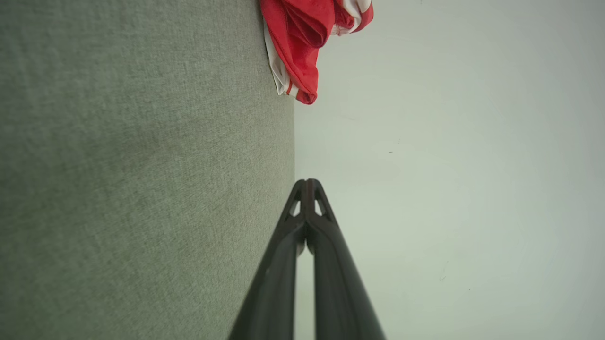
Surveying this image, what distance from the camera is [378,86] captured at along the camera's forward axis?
0.46 metres

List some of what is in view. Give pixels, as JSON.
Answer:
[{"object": "garment", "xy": [302, 42]}]
